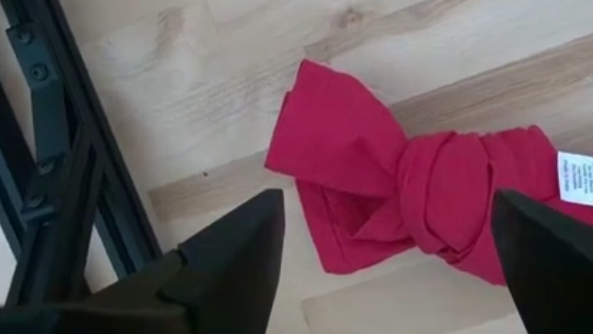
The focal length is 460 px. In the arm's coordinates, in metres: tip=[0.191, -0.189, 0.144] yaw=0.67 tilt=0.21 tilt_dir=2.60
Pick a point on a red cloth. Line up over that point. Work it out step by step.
Red cloth: at (395, 191)
Going straight down, the gripper lands at: (389, 134)
Gap right in the image ≈ 0.003 m
Gap up in the image ≈ -0.029 m
Image right, in the arm's axes = (cos(yaw), sin(yaw)) = (cos(0.67), sin(0.67)) = (0.784, 0.621)
Image up, in the arm's axes = (-sin(yaw), cos(yaw)) = (-0.621, 0.784)
Move = gap right × image right + gap up × image up = 0.003 × (0.784, 0.621) + (-0.029) × (-0.621, 0.784) = (0.020, -0.021) m
Goal = tip + move = (0.191, -0.189) + (0.020, -0.021) = (0.211, -0.210) m
Length of the move = √(0.020² + (-0.021)²) = 0.029 m
Lined up before moving (within 0.02 m)? 0.029 ≥ 0.02, so no
